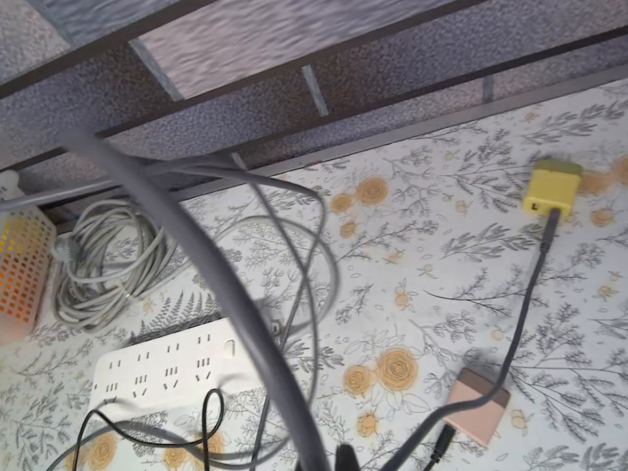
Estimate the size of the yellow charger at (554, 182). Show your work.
Real span ≈ 5.5 cm
Edge pixels: (545, 215), (561, 160)
Span in the image = √((561 − 545)² + (215 − 160)²) = 57 px
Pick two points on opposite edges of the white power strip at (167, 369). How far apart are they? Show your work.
Real span ≈ 8.1 cm
Edge pixels: (158, 338), (179, 406)
Span in the image = √((179 − 158)² + (406 − 338)²) = 71 px
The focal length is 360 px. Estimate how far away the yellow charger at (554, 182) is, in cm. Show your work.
Distance from the camera = focal length × real span ÷ span in the image = 360 × 5.5 ÷ 57 = 34.7 cm
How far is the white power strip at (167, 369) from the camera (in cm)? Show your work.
Distance from the camera = focal length × real span ÷ span in the image = 360 × 8.1 ÷ 71 = 41.1 cm
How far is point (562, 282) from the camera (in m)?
0.329
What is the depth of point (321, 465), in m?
0.075
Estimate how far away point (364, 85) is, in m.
0.450
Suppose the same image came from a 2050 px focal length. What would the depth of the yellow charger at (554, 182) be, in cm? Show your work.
Distance from the camera = focal length × real span ÷ span in the image = 2050 × 5.5 ÷ 57 = 197.8 cm
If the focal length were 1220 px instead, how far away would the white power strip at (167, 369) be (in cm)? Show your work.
Distance from the camera = focal length × real span ÷ span in the image = 1220 × 8.1 ÷ 71 = 139.2 cm
